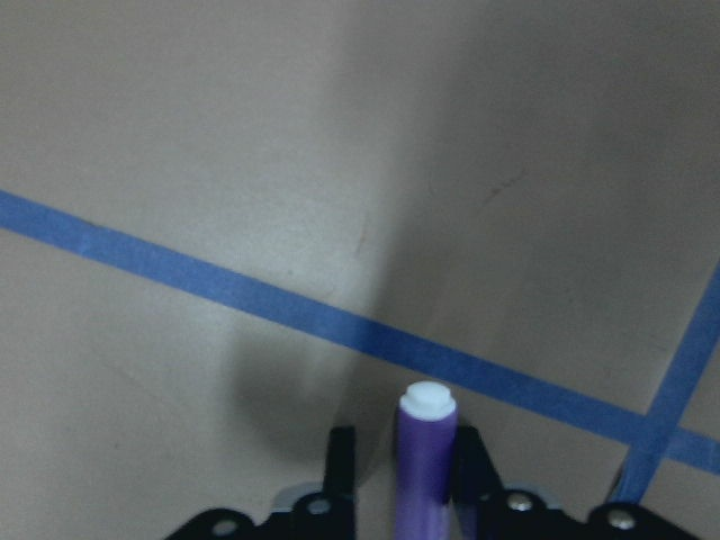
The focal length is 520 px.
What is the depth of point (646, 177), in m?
0.141
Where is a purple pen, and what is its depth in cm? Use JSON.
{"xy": [429, 410], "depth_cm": 14.2}
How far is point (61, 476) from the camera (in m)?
0.158
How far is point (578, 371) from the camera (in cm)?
15.1
